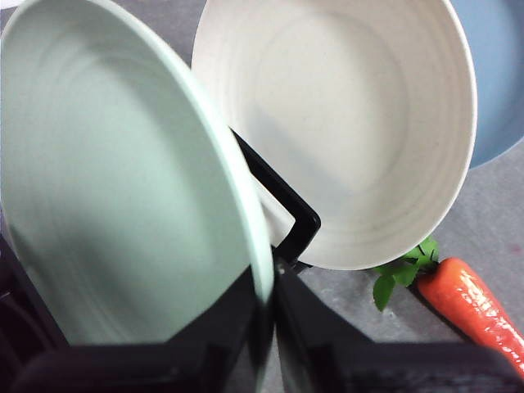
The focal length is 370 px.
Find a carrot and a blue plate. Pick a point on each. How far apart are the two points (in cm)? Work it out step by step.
Carrot: at (453, 290), depth ≈ 27.4 cm
Blue plate: at (492, 22), depth ≈ 29.6 cm
Difference across the image ≈ 21.2 cm
Depth difference = 29.6 - 27.4 = 2.2 cm
Total distance = √(difference across the image² + depth difference²) = √(21.2² + 2.2²) = 21.3 cm
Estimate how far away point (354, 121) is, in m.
0.227
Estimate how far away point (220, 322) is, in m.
0.088
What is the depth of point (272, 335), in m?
0.113
